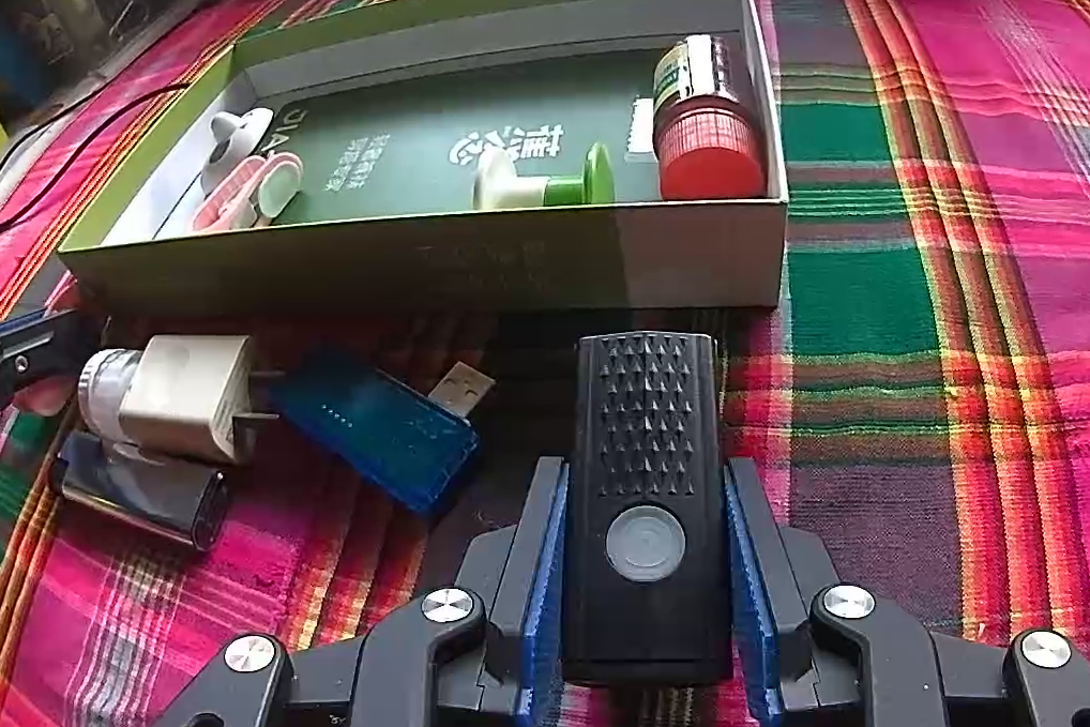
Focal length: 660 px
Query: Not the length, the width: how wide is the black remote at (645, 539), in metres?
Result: That'd be about 0.026 metres.
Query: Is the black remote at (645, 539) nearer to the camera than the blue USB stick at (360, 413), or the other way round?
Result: Looks like the black remote.
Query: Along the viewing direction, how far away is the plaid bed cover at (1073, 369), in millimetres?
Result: Around 142 millimetres.
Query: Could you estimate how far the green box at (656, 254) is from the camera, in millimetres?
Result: Approximately 153 millimetres.
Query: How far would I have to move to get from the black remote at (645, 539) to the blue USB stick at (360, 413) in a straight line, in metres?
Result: 0.074 metres
